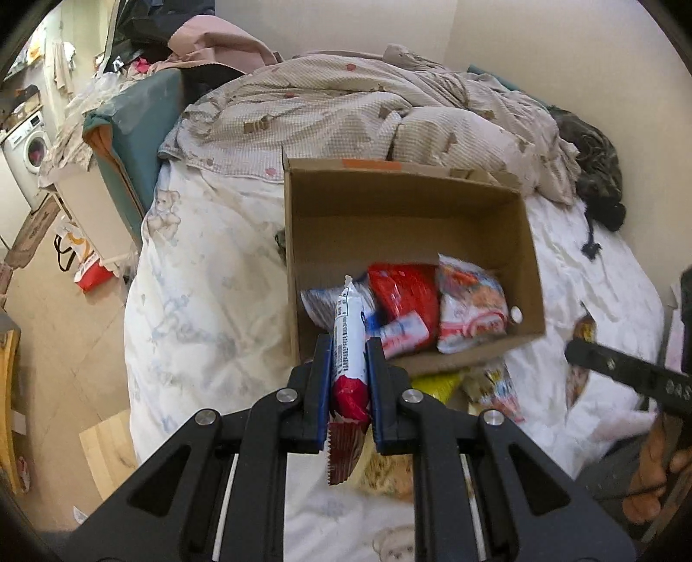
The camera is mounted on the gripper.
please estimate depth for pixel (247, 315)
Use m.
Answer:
0.307 metres
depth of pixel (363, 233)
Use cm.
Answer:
33.0 centimetres
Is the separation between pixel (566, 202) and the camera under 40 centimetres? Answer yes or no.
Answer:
no
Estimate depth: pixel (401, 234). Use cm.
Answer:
34.0 centimetres
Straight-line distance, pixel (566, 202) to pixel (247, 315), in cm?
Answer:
84.9 centimetres
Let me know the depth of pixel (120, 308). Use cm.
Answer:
71.3 centimetres
